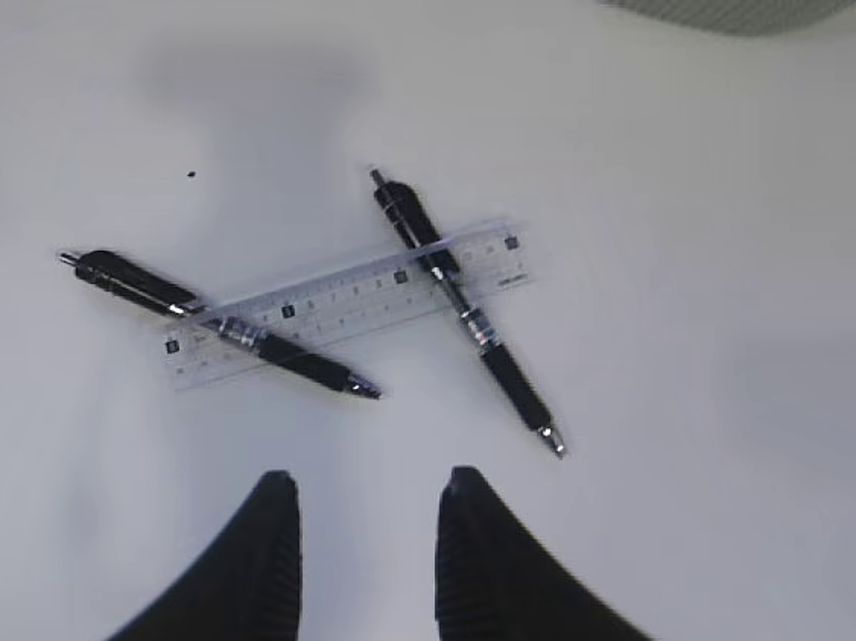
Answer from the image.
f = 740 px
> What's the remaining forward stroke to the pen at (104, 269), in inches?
7.9 inches
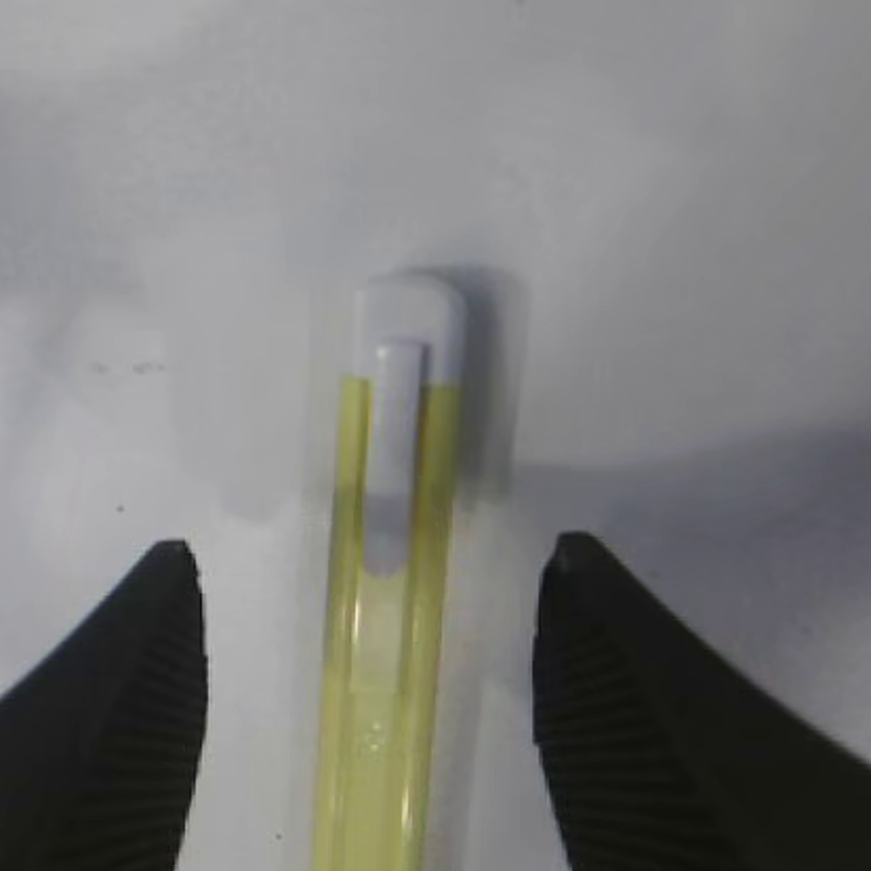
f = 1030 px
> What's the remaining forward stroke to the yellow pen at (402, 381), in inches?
0.6 inches
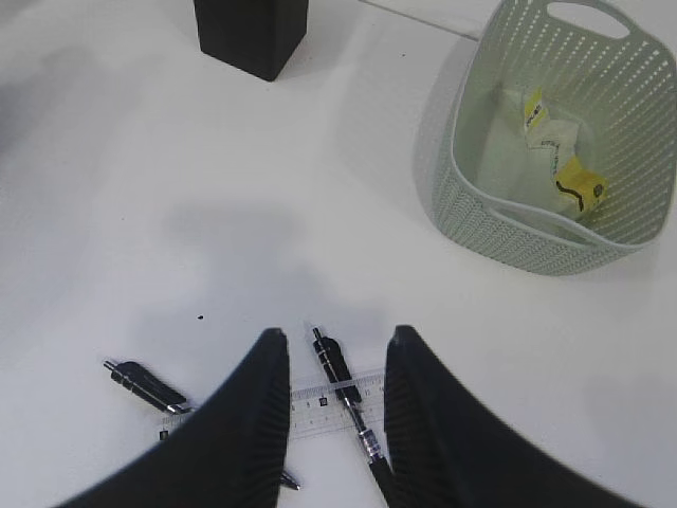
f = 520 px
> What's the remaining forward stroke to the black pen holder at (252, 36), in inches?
13.9 inches
